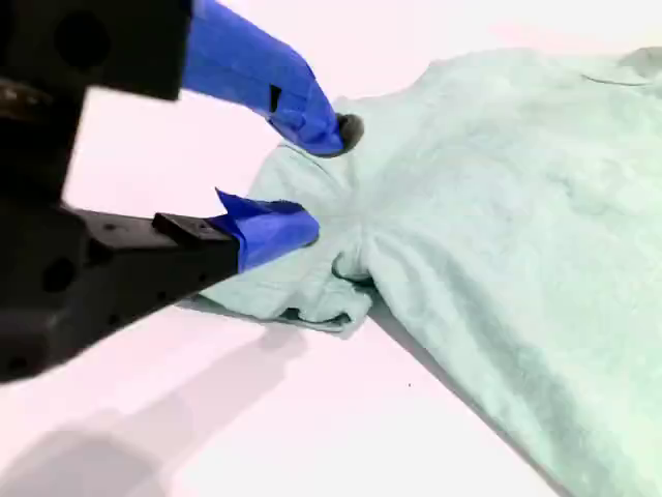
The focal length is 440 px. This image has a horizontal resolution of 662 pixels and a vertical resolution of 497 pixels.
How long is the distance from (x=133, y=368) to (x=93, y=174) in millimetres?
126

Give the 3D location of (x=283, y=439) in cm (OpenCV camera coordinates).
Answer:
(-2.0, 6.2, 12.7)

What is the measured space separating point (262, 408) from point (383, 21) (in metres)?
0.392

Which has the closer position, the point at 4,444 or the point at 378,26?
the point at 4,444

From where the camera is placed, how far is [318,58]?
0.343m

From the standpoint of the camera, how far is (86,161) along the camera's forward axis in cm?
23.1

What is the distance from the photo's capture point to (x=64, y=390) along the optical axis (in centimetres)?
13.9

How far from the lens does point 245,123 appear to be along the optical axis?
0.872 feet

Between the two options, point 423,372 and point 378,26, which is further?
point 378,26

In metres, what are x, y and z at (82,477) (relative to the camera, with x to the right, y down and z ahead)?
(-0.071, 0.069, 0.120)

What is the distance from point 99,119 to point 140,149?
0.158 feet

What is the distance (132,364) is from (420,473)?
0.095 m

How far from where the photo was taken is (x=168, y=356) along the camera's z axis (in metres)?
0.148

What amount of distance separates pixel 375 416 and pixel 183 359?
0.214 feet

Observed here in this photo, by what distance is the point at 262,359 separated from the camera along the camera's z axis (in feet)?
0.481

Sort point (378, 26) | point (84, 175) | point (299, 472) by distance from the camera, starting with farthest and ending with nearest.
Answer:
point (378, 26)
point (84, 175)
point (299, 472)

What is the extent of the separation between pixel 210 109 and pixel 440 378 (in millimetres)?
227

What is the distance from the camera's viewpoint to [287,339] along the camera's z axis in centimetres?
15.2

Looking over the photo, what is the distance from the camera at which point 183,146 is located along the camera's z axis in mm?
245

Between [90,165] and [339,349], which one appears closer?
[339,349]

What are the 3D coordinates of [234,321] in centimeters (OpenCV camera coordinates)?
(-4.2, 3.2, 15.8)

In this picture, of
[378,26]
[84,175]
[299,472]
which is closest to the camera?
[299,472]

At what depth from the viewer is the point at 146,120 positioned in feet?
0.871
